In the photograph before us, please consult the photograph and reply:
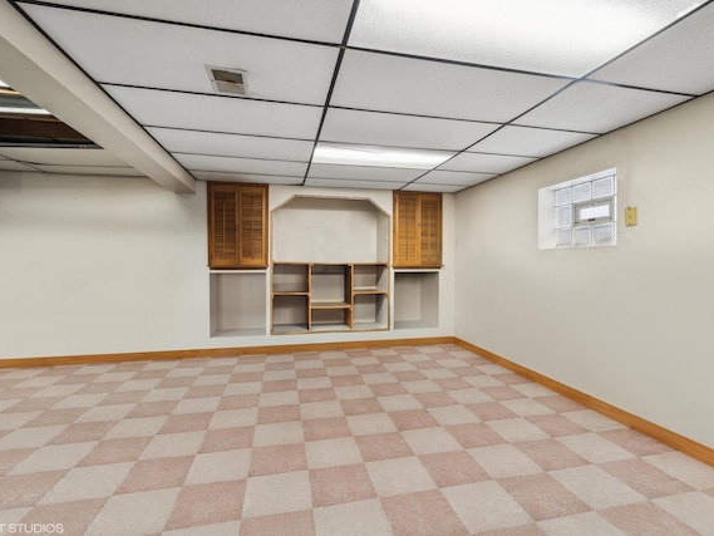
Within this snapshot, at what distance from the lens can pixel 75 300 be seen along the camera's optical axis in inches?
186

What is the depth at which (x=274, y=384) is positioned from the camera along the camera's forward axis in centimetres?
391

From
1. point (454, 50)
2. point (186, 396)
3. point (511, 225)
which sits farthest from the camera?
point (511, 225)

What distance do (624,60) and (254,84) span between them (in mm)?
2160

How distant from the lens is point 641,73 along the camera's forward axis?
6.71 feet

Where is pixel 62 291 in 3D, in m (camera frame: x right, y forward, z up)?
(-3.85, 4.68, -0.31)

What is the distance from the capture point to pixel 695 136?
241 cm

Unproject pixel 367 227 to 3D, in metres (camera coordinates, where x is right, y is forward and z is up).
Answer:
(0.18, 6.06, 0.69)

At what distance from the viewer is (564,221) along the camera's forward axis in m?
3.78

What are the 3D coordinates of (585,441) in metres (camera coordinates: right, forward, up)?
(1.74, 2.63, -1.32)

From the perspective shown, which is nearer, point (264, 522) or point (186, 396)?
point (264, 522)

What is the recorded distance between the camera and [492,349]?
4.79m

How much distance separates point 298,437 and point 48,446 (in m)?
1.82

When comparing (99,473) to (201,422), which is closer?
(99,473)

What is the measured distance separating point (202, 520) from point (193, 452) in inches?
29.9

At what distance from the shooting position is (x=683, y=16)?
157 cm

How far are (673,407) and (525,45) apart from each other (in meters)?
2.76

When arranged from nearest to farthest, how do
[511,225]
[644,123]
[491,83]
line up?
[491,83] < [644,123] < [511,225]

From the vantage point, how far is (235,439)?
2.71m

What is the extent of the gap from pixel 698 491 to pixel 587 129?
2.66m

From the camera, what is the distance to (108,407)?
3.33 m

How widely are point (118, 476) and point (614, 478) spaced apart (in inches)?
124

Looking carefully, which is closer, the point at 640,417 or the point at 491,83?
the point at 491,83
